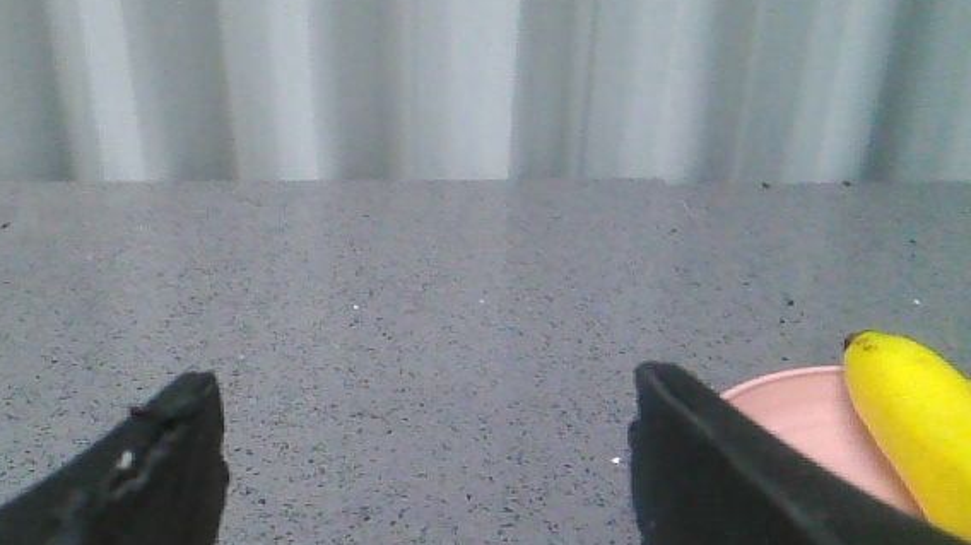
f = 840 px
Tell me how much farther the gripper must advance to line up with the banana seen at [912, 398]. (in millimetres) 191 mm
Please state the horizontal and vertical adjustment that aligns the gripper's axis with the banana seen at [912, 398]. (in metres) 0.195 m right; 0.109 m down
